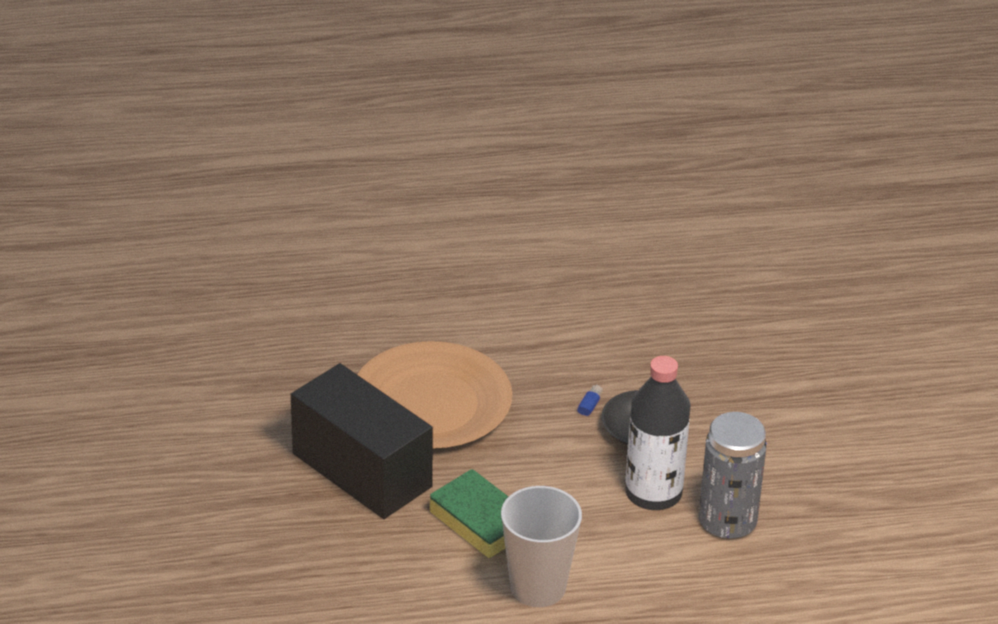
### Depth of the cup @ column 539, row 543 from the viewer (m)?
~2.8 m

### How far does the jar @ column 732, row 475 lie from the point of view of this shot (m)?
~2.9 m

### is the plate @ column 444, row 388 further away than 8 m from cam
no

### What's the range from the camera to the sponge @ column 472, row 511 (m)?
~3.0 m

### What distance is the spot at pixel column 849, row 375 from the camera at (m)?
~3.2 m

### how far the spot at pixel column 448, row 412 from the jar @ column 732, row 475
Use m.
~0.4 m

